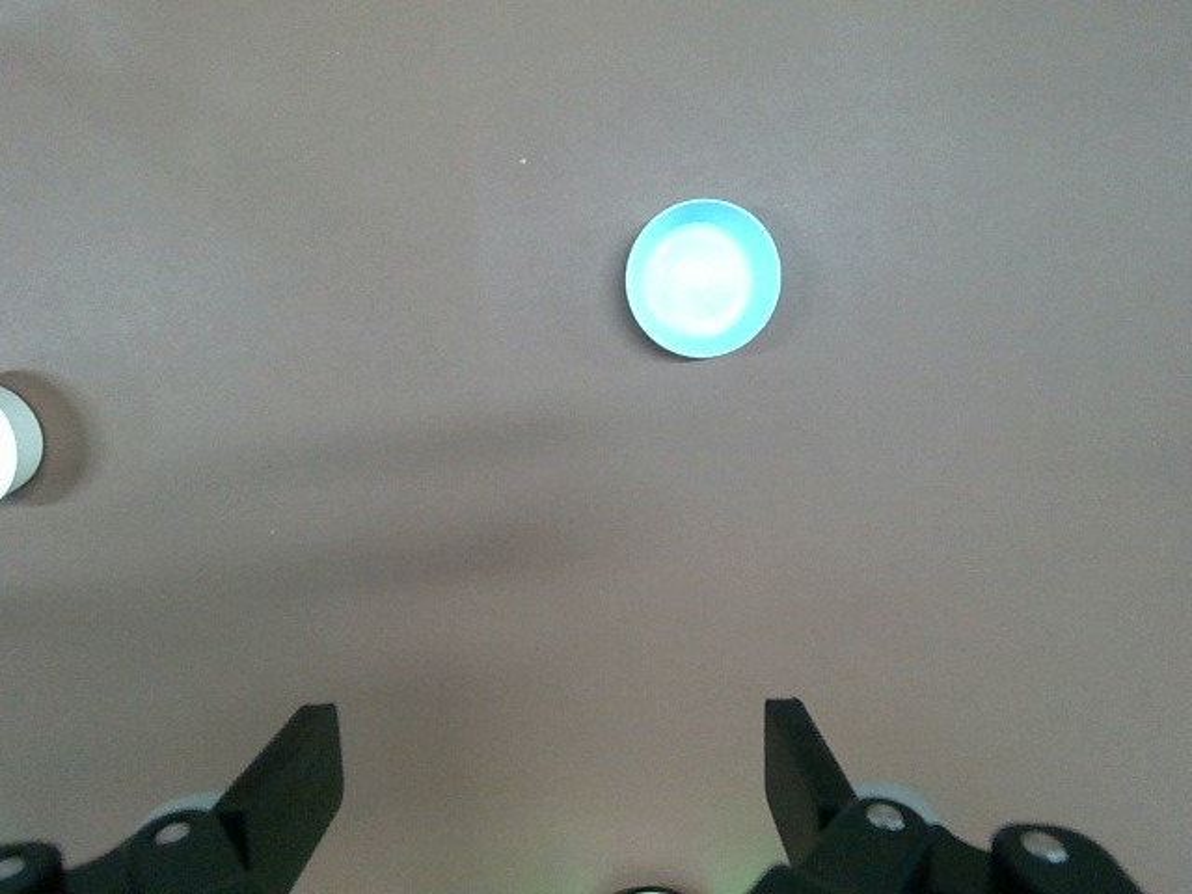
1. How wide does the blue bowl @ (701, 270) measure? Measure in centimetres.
12 cm
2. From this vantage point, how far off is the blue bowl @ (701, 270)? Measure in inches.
23 in
